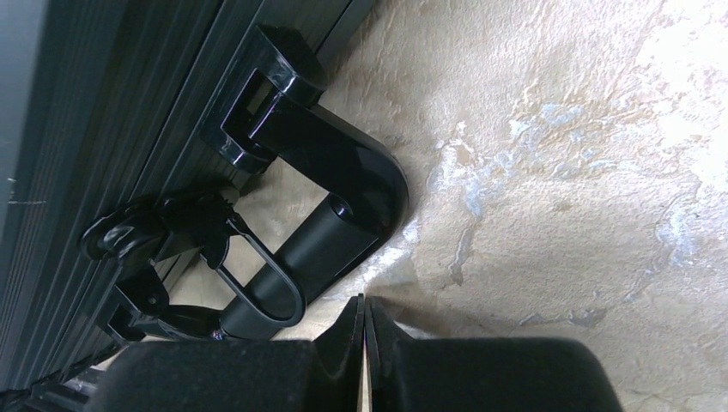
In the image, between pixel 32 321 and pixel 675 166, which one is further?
pixel 32 321

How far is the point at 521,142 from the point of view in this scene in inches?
4.43

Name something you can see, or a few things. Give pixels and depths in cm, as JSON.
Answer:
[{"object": "handle", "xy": [343, 214], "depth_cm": 12.2}]

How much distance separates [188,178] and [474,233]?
0.096 m

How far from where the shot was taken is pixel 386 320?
108mm

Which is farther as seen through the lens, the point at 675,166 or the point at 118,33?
the point at 675,166

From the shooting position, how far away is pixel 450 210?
0.129m

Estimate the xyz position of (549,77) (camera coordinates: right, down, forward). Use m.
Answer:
(0.051, -0.038, 0.105)

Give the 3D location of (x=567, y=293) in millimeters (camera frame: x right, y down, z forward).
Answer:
(63, 26, 117)

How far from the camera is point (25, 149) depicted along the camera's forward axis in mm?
72

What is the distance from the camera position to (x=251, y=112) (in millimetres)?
101

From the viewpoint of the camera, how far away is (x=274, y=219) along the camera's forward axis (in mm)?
168

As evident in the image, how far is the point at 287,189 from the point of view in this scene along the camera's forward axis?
0.526ft

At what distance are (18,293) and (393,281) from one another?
0.119 meters

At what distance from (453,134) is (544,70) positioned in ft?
0.103

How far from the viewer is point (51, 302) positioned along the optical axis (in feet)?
0.409

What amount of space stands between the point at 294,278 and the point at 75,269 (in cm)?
7.0

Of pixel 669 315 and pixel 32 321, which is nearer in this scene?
pixel 669 315
